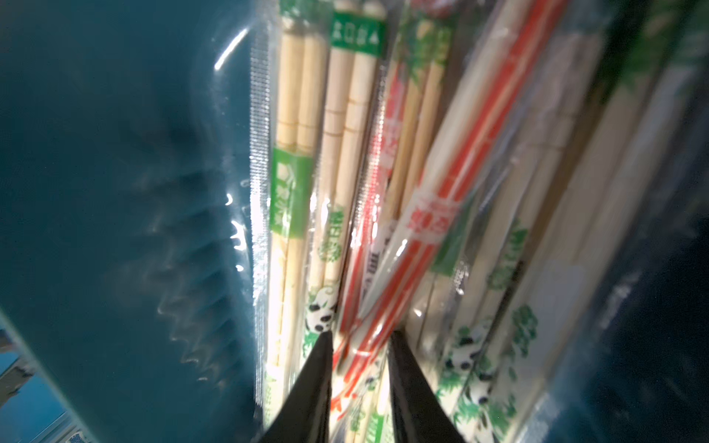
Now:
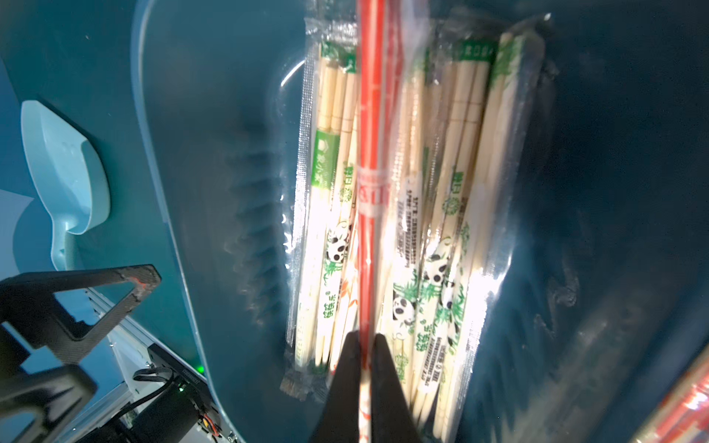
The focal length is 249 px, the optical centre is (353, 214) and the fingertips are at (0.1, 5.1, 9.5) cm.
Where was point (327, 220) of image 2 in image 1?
[301, 282]
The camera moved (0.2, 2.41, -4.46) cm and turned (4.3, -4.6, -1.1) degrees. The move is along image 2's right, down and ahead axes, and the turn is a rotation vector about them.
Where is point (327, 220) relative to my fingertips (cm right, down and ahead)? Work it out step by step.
Same point in image 1: (301, 282)
Lens distortion: small
Corrected for the turn = (301, 282) rotated by (-4.3, 4.6, 1.1) degrees = (319, 301)
Disparity in y = 301 - 220 = 81 px
Pixels from centre = 301 - 214 = 87 px
Depth = (focal length * move down - pixels from centre * move ahead) / disparity = (249 * 2.41 - 87 * (-4.46)) / 81 = (600.09 - (-388.02)) / 81 = 988.11 / 81 = 12.2 cm
Right of the camera = (x - centre x) * depth / focal length = (327 - 353) * 12.2 / 249 = -1.3 cm
Down from the camera = (y - centre y) * depth / focal length = (220 - 214) * 12.2 / 249 = 0.3 cm
From the fingertips = (right, down, depth) - fingertips = (-1.3, 0.3, 12.2) - (0.1, 5.1, 9.5) = (-1.4, -4.8, 2.7) cm
Between the fingers? no
